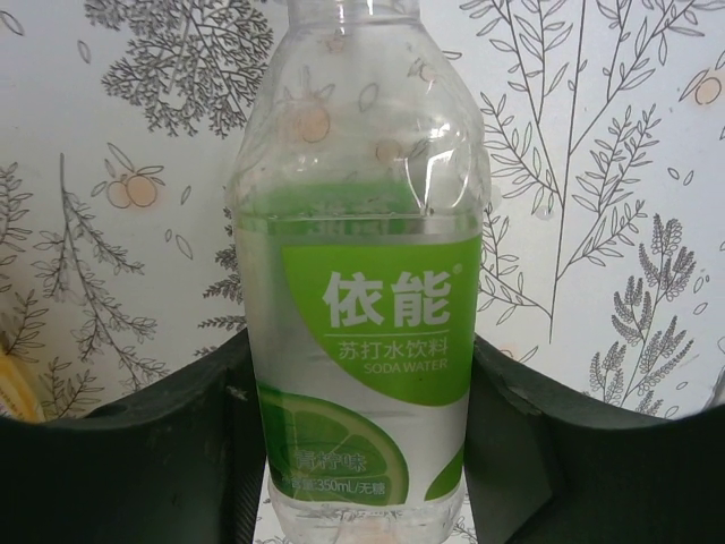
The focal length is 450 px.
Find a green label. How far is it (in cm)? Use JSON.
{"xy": [389, 311], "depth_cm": 9.0}
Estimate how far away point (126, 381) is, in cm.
17.2
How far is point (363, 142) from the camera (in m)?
0.086
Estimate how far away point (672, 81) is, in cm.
13.0
